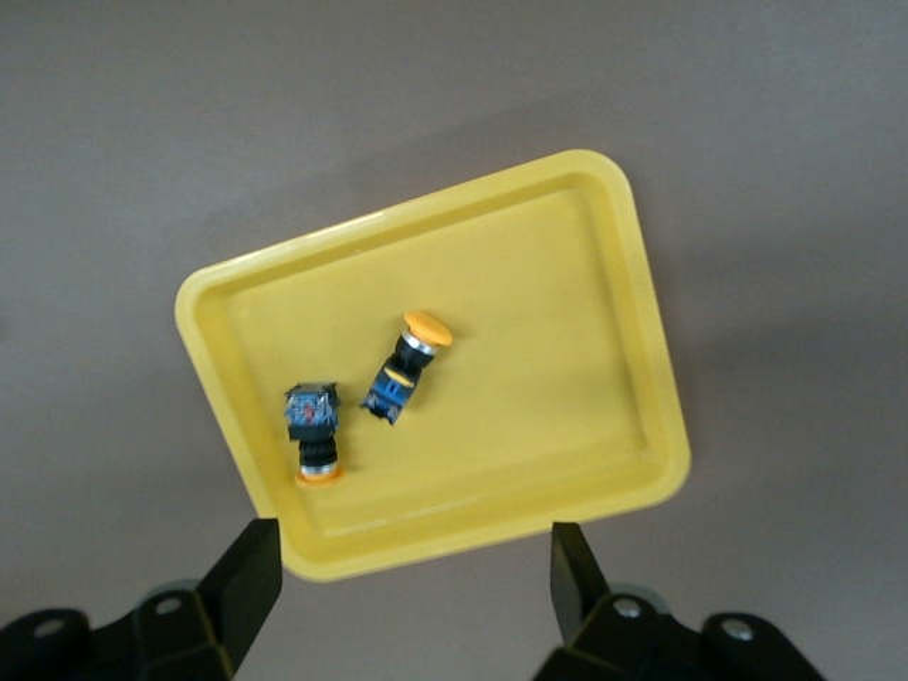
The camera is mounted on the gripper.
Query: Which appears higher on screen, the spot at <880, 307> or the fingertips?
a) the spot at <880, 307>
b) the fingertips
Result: a) the spot at <880, 307>
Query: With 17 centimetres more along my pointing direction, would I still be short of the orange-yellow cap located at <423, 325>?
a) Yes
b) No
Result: a) Yes
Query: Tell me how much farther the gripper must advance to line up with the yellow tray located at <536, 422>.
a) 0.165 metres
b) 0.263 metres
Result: b) 0.263 metres
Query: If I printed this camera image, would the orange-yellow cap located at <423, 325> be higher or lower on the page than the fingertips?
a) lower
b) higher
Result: b) higher
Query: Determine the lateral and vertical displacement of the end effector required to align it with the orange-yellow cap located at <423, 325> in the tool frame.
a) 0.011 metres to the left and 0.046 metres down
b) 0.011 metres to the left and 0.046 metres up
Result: b) 0.011 metres to the left and 0.046 metres up
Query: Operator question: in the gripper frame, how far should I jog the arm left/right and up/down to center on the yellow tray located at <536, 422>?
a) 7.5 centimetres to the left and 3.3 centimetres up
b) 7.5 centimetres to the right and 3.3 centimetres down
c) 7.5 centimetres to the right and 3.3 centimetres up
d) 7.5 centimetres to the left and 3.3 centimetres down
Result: b) 7.5 centimetres to the right and 3.3 centimetres down
